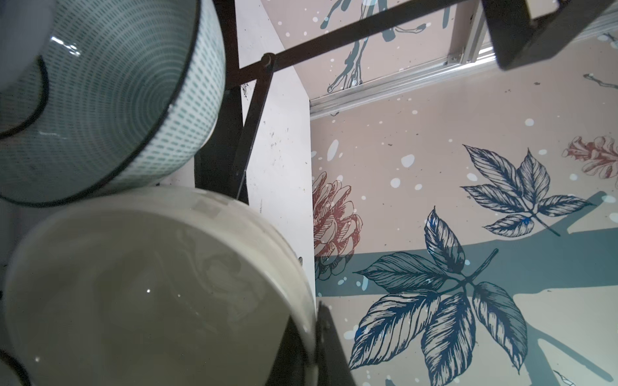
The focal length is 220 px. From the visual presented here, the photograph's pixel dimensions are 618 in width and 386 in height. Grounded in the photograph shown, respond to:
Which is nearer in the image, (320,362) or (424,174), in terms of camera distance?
(320,362)

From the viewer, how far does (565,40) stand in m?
0.115

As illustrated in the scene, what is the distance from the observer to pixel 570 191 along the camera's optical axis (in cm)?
41.5

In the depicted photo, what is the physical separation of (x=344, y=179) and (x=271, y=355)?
0.515 meters

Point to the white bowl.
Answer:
(149, 287)

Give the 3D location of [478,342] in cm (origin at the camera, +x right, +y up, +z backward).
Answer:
(30.9, -25.5, -40.4)

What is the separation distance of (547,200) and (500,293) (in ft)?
0.629

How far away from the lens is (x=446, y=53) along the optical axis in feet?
1.849

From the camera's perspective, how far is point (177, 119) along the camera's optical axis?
74mm

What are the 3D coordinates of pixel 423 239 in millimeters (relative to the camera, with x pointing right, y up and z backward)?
(250, -96, -484)

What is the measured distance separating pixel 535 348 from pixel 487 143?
37.0cm

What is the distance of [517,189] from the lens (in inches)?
17.59

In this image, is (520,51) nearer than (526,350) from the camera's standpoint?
Yes

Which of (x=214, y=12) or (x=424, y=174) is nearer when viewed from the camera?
(x=214, y=12)

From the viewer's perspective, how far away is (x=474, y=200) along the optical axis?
46.9 centimetres

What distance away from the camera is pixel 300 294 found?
0.076 metres

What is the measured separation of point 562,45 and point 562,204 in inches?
18.09

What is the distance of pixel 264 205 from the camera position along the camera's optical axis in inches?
12.66
